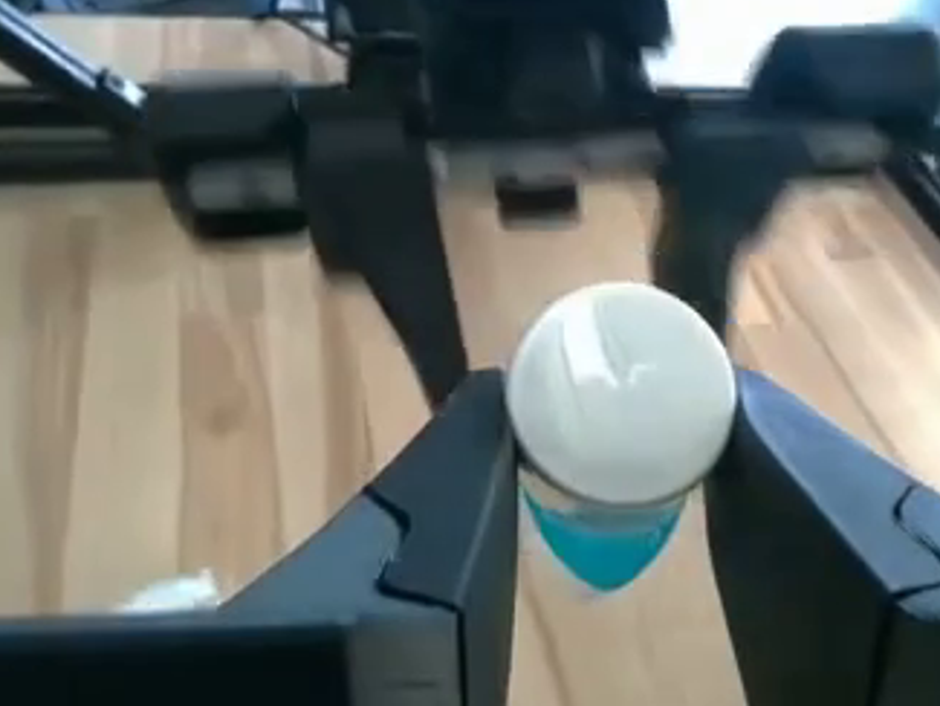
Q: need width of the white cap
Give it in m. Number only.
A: 0.023
